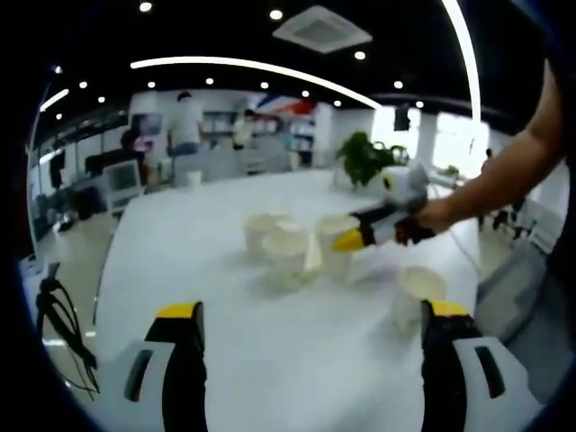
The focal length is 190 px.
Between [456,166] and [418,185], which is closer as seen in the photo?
[418,185]

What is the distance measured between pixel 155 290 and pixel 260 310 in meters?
0.207

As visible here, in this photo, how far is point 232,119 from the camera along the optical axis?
425.5cm

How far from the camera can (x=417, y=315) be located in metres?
0.197

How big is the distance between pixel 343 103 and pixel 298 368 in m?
7.311

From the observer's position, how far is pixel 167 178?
2169 millimetres

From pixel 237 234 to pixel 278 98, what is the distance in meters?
5.664

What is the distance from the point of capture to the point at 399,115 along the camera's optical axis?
6.240 ft

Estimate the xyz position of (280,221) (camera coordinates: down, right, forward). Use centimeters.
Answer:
(0.2, -5.0, 36.7)

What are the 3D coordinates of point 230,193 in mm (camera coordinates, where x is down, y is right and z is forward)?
(-118, -333, 793)

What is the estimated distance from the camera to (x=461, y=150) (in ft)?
11.530

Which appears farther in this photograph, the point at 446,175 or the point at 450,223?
the point at 446,175

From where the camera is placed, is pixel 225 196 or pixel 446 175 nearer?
pixel 225 196

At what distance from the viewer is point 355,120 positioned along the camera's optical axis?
5.741 m

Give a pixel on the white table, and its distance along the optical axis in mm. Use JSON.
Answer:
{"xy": [208, 269], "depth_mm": 333}

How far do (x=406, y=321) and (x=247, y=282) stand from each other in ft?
0.877

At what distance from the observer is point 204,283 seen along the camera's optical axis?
0.297m

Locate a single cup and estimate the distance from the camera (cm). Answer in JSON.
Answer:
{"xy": [418, 290], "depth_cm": 20.5}

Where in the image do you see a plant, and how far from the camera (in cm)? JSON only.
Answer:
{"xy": [365, 158], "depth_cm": 78.2}

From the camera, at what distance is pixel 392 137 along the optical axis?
16.213ft
